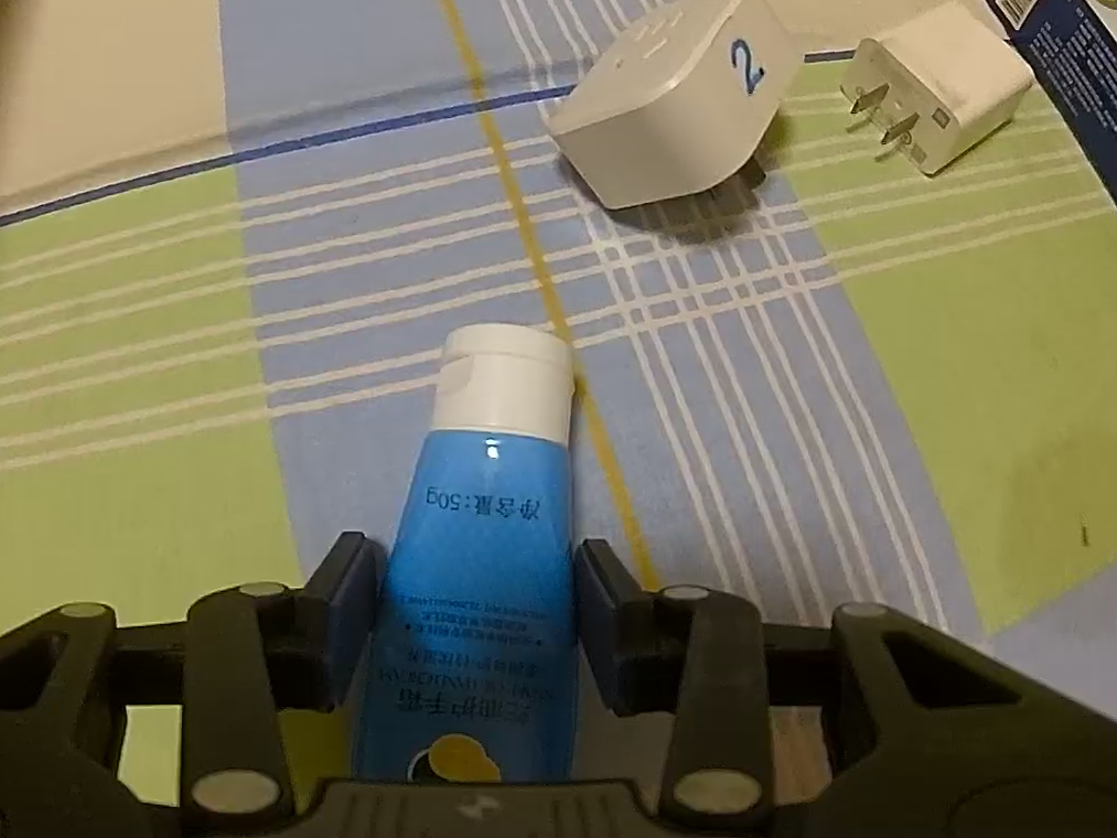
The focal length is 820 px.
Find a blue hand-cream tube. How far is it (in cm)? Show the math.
Pixel: (473, 526)
Edges: (389, 551), (570, 552)
Span in pixels = sqrt((570 - 389)**2 + (552 - 551)**2) = 181 px
Actual span ~ 3.3 cm
Depth = focal length * actual span / span in pixels = 820 * 3.3 / 181 = 15.0 cm
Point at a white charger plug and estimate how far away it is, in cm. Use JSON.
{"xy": [935, 92], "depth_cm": 19.8}
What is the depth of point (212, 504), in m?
0.174
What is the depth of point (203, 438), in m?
0.180
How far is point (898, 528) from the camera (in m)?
0.173
